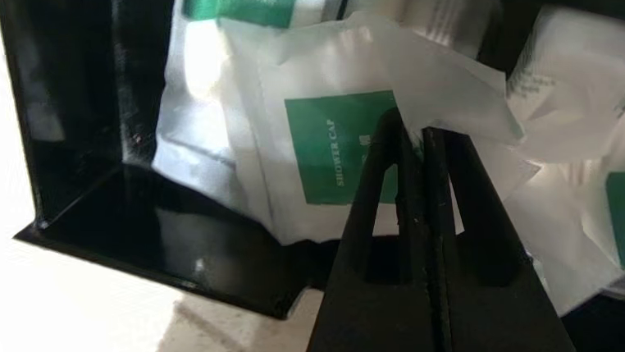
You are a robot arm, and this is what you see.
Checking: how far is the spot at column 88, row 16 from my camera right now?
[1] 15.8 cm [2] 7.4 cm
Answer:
[1] 15.8 cm
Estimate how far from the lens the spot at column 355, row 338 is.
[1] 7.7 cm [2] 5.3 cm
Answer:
[1] 7.7 cm
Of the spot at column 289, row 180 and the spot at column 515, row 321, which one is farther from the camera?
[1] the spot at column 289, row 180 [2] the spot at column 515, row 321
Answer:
[1] the spot at column 289, row 180
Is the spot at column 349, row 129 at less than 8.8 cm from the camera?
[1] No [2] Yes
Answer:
[1] No
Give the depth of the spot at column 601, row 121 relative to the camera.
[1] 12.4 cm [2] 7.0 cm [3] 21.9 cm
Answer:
[1] 12.4 cm
